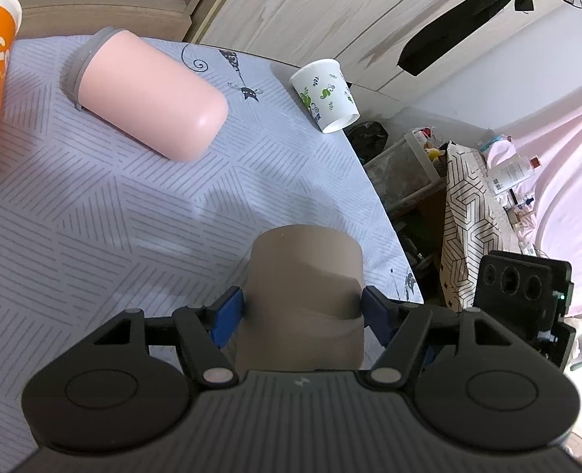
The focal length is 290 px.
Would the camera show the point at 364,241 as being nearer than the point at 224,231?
No

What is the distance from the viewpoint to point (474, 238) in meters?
0.609

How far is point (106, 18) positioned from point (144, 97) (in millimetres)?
415

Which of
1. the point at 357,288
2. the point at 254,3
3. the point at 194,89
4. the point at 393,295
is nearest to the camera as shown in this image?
the point at 357,288

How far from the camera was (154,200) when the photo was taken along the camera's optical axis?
180 mm

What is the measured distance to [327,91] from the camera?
1.012 ft

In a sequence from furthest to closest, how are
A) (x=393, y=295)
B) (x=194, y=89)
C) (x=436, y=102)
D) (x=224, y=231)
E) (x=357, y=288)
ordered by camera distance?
(x=436, y=102) > (x=393, y=295) > (x=224, y=231) > (x=194, y=89) > (x=357, y=288)

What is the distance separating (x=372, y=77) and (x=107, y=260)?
992 millimetres

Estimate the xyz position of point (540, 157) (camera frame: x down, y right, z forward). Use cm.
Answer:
(-31.7, 104.3, 81.6)

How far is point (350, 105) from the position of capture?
315mm

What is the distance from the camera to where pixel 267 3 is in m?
0.421

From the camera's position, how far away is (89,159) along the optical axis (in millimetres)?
155

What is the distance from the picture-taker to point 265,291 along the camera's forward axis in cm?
13.1

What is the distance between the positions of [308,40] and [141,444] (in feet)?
2.440

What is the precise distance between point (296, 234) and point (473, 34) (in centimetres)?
118.5

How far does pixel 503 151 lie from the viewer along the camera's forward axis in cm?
85.9

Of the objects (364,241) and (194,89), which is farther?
(364,241)

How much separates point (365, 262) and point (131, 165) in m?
0.245

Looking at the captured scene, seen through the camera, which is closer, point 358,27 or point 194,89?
point 194,89

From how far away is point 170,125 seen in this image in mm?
163

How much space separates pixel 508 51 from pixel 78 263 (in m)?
1.549

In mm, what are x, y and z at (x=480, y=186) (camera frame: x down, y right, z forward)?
(-122, 473, 595)

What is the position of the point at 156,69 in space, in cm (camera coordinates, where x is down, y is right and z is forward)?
(-10.4, -8.6, 14.4)
